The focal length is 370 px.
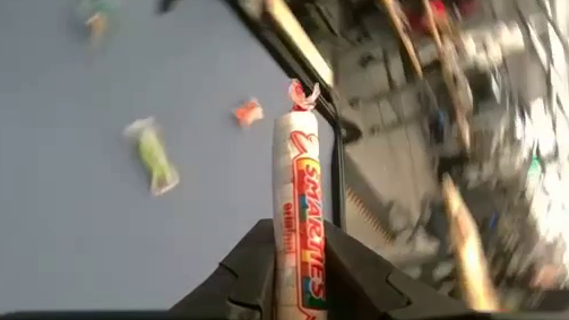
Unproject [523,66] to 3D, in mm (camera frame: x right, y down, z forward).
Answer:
(2160, -851, 3493)

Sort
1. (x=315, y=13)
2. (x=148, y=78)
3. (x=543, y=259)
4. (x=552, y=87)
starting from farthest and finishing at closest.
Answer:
(x=552, y=87), (x=543, y=259), (x=315, y=13), (x=148, y=78)

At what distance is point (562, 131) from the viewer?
10.884 ft

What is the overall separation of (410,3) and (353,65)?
0.77m

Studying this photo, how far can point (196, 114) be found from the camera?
419 mm

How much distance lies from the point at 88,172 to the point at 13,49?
105 millimetres

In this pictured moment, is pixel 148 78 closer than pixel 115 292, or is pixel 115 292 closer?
pixel 115 292

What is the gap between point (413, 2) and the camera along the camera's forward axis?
3716 mm

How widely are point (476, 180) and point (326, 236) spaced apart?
3.92 metres

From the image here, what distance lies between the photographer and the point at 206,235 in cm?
37.9

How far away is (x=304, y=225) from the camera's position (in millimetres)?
86

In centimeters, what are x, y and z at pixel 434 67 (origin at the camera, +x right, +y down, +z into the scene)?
(144.9, -89.7, 367.9)

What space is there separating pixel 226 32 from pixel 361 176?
3078 mm

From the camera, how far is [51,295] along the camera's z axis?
0.23m

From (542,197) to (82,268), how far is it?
389.5 cm

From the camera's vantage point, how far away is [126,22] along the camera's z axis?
362 mm

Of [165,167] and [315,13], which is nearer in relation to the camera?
[165,167]

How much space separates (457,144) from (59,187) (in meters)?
3.87

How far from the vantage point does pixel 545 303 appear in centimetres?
270.0

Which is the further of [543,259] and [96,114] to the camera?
[543,259]

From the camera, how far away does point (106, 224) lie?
0.932 ft

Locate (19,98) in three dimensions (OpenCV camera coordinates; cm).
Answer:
(-19.2, -4.5, 25.2)

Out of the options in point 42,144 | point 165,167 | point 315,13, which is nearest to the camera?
point 42,144
